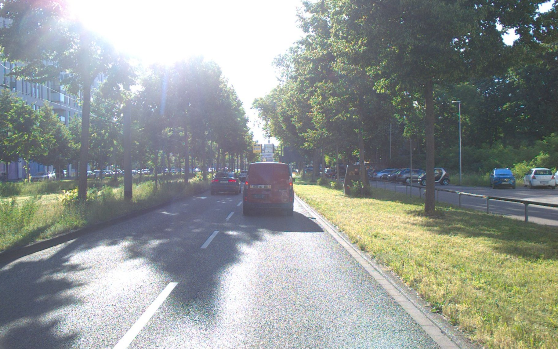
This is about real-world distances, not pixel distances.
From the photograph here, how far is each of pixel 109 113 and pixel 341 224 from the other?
45232mm

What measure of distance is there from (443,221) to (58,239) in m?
10.2

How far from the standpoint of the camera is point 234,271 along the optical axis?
24.7 ft

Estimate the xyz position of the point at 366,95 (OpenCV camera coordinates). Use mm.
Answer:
(4490, -3875, 25179)

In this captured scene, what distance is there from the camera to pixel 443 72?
12.8 m

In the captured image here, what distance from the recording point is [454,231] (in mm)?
12031

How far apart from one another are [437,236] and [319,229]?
3.29 metres

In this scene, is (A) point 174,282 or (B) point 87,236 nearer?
(A) point 174,282

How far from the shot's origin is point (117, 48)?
49.9 ft

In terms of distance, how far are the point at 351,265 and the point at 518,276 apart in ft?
8.33

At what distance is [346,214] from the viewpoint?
16803 mm

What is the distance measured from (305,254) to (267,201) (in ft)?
22.1

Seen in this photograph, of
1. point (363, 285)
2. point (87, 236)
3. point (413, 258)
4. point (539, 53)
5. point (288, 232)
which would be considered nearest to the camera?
point (363, 285)

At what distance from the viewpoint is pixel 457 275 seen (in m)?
7.10

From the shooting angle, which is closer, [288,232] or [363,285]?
[363,285]

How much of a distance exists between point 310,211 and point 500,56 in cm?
889

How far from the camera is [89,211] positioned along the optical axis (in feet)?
47.3

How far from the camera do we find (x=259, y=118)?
3046 inches

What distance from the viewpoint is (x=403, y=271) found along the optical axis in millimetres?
7196

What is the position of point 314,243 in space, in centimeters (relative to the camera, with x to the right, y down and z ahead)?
(76, 142, 1062)

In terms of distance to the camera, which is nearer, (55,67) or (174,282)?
(174,282)

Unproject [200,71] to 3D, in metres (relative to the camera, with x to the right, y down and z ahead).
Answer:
(-5.73, -7.16, 35.79)

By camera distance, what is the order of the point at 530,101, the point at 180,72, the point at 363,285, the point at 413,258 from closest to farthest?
the point at 363,285 < the point at 413,258 < the point at 180,72 < the point at 530,101
